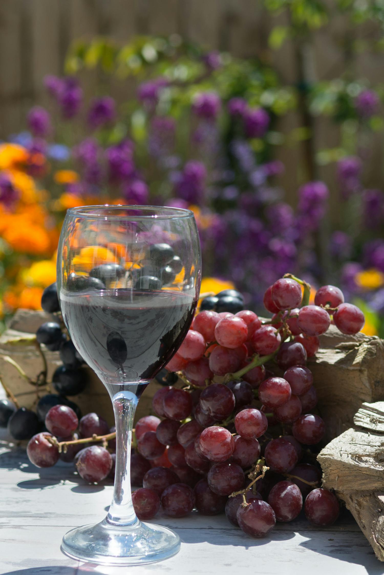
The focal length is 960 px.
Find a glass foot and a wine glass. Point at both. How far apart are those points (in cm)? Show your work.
Glass foot: pixel (120, 543), depth: about 48.4 cm
Wine glass: pixel (126, 340), depth: about 49.0 cm
Offset across the image: about 10.3 cm
Depth offset = 49.0 - 48.4 = 0.6 cm
Straight-line distance = sqrt(offset across the image^2 + depth offset^2) = sqrt(10.3^2 + 0.6^2) = 10.3 cm
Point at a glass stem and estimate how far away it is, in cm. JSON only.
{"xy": [123, 455], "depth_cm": 49.9}
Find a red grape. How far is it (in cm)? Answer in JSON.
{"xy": [285, 501], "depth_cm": 51.9}
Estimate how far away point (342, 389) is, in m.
0.571
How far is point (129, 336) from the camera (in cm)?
48.9
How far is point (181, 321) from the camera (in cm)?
50.5
